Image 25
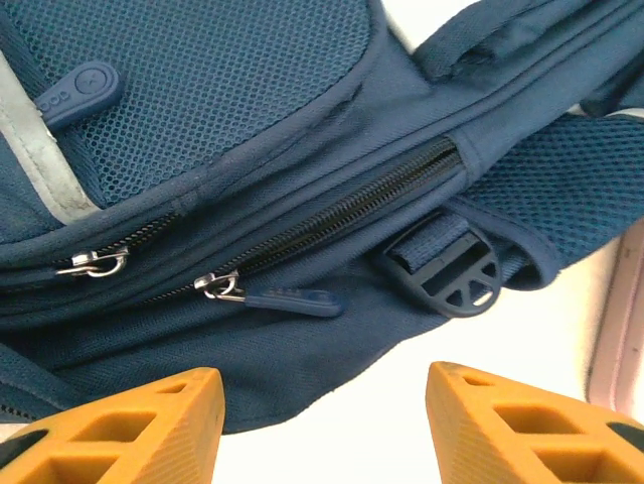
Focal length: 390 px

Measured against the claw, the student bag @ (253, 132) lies left.
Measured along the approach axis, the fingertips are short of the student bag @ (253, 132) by 4 cm.
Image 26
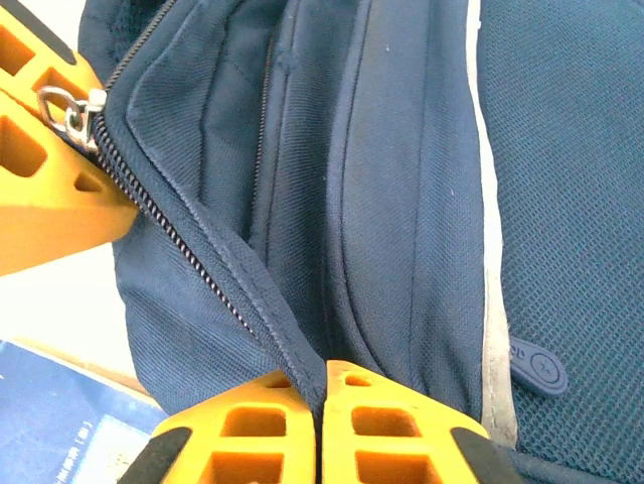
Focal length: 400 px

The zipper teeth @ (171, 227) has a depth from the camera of 8 cm.
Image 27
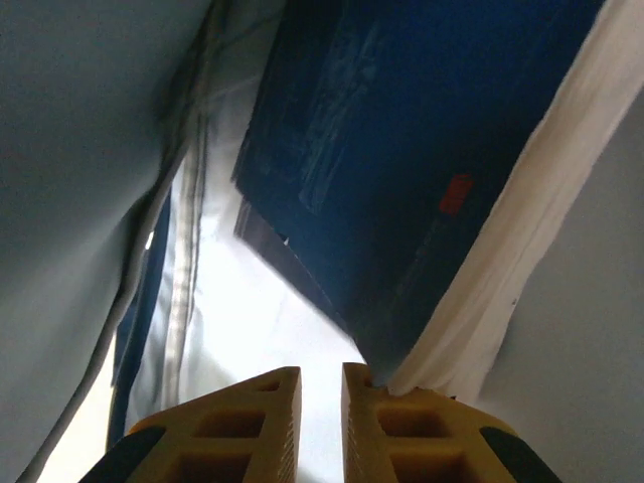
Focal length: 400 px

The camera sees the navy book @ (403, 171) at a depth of 8 cm.
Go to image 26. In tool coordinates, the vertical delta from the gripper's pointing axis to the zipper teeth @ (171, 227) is 4 cm up.
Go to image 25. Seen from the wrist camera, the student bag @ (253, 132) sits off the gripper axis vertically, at 5 cm up.
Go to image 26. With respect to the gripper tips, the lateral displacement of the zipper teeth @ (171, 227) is 3 cm to the left.
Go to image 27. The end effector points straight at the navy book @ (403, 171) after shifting 2 cm to the right and 5 cm up.
